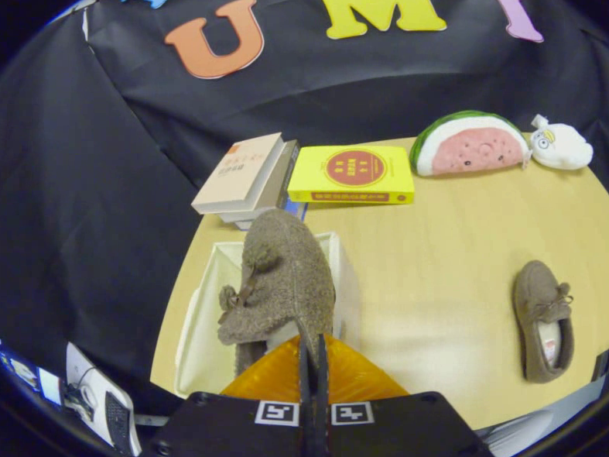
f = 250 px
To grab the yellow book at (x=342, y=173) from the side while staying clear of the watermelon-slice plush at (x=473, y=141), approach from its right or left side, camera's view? Left
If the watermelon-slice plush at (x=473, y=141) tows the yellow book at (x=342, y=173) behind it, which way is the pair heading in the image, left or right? Right
